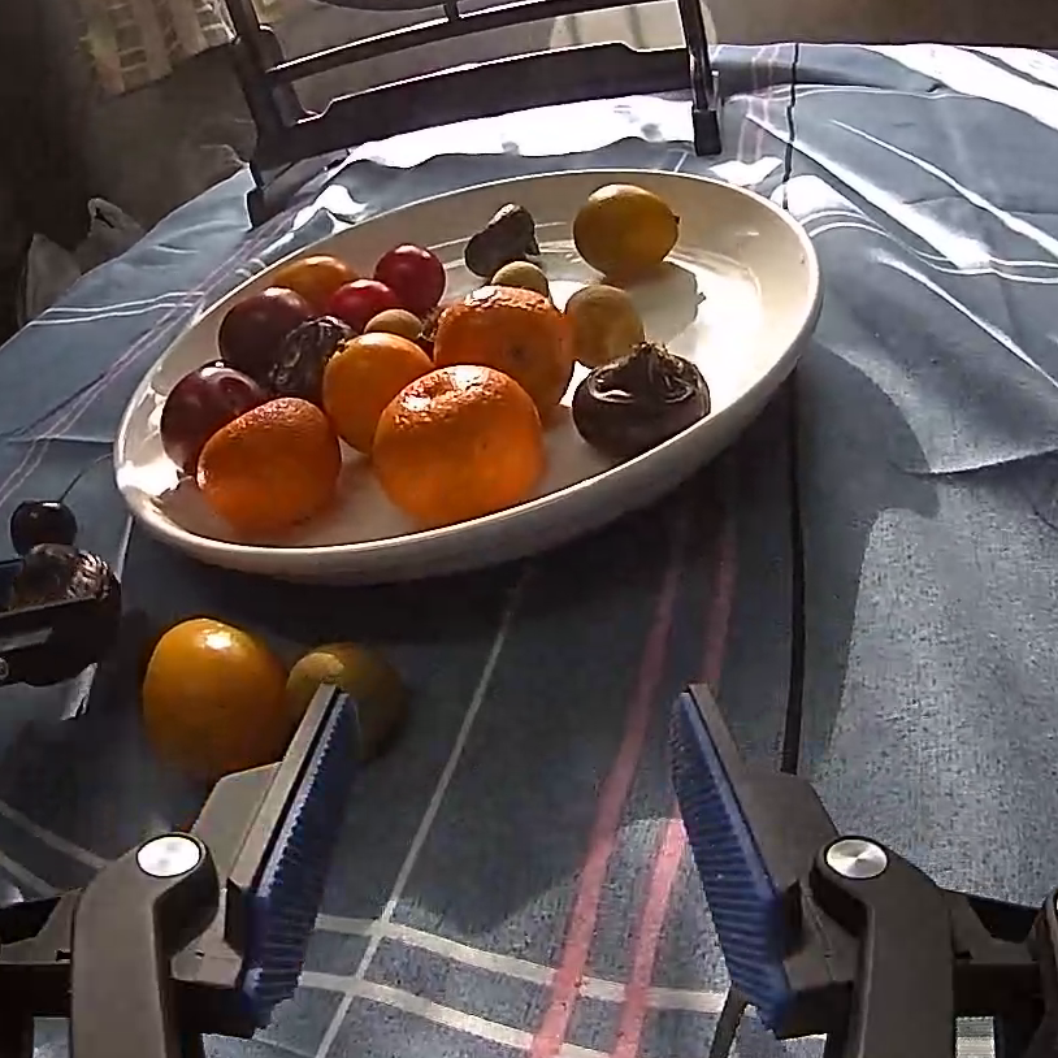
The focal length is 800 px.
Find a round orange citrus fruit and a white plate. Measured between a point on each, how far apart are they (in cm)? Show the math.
Round orange citrus fruit: at (371, 365), depth: about 23.5 cm
White plate: at (740, 295), depth: about 26.7 cm
Gap across the image: about 12.6 cm
Depth gap = 26.7 - 23.5 = 3.2 cm
Distance = sqrt(gap across the image^2 + depth gap^2) = sqrt(12.6^2 + 3.2^2) = 13.0 cm
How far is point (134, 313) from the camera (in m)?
0.467
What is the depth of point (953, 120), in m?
0.433
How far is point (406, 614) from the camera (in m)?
0.209
